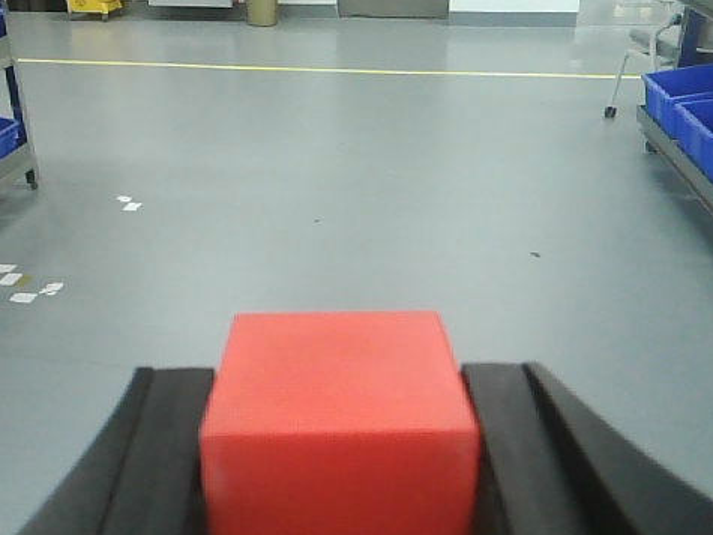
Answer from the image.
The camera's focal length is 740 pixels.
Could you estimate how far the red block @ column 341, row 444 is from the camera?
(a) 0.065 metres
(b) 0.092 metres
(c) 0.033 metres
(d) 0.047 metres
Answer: b
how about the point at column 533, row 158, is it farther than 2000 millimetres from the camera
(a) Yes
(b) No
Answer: a
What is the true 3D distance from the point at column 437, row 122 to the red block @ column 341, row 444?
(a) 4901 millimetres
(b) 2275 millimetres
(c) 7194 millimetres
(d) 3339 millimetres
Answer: d
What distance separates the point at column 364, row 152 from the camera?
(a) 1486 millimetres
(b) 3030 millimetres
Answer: b
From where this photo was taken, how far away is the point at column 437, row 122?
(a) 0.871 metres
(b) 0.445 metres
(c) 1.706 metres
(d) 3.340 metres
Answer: d
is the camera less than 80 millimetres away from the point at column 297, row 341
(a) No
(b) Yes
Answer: a
